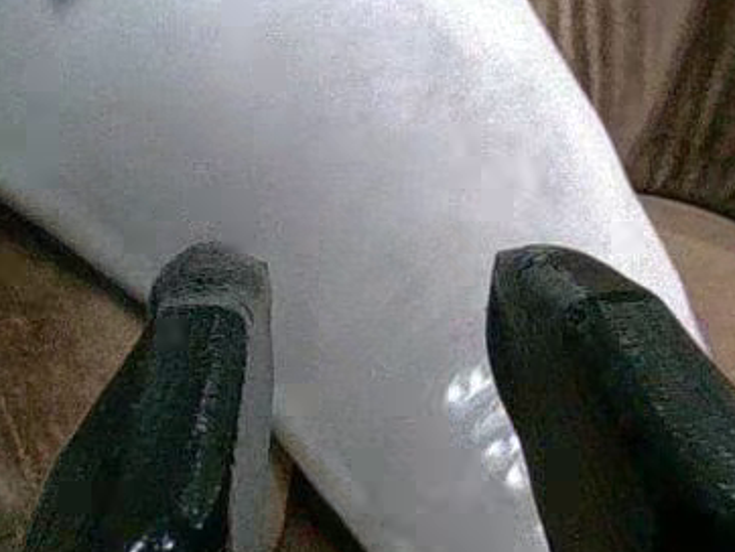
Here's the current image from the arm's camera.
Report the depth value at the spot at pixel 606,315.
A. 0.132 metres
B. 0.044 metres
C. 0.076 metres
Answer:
C. 0.076 metres
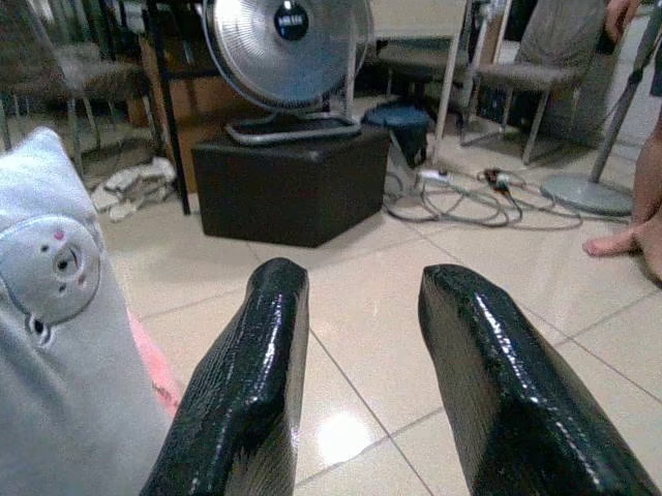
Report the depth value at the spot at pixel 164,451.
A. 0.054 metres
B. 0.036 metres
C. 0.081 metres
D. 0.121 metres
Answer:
A. 0.054 metres
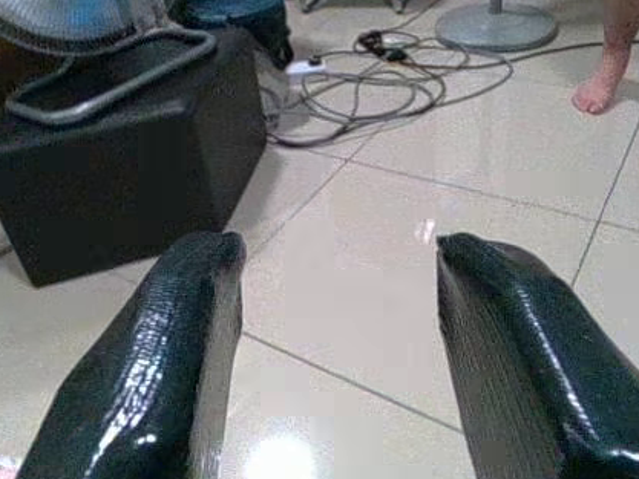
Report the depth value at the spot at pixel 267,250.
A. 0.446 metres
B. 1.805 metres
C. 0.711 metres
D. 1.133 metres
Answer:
D. 1.133 metres
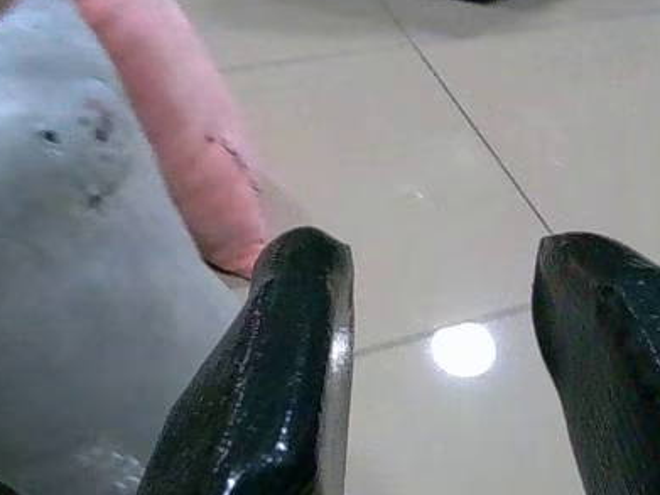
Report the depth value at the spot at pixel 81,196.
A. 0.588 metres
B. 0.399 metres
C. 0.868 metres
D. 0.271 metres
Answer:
B. 0.399 metres
